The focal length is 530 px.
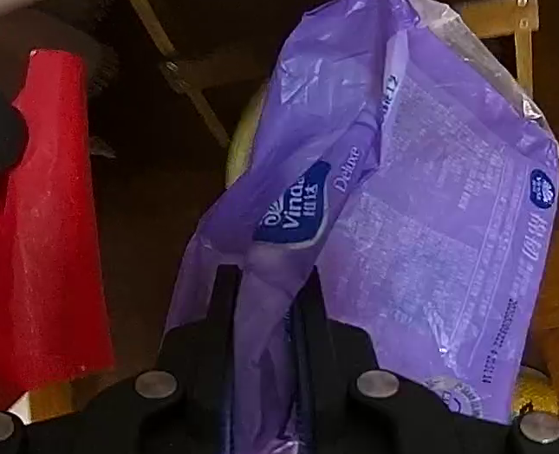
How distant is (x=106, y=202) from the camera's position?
30.98 inches

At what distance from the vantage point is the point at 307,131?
0.124 meters

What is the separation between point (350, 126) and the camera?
4.78 inches

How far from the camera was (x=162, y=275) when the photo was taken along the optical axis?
0.748 metres

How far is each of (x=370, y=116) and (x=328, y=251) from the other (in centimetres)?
3.3

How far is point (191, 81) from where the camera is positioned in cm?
58.2

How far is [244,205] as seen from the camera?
12.4cm

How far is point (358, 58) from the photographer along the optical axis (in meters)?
0.124

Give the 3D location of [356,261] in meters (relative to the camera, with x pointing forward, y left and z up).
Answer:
(0.120, -0.017, -0.008)

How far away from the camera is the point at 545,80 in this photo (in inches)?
22.67

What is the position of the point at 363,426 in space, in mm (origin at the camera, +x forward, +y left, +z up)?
(74, -12, -30)

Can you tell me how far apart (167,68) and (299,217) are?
19.74 inches

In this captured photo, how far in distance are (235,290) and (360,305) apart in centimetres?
2.8

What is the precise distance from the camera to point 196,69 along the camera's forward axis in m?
0.567

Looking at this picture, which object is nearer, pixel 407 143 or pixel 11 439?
pixel 11 439

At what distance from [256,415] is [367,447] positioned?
37 mm

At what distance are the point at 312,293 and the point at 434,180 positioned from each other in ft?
0.154

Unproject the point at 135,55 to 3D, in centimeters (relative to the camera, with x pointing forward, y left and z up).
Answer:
(76.6, 22.3, 26.1)

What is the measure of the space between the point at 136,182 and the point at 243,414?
70.2 centimetres
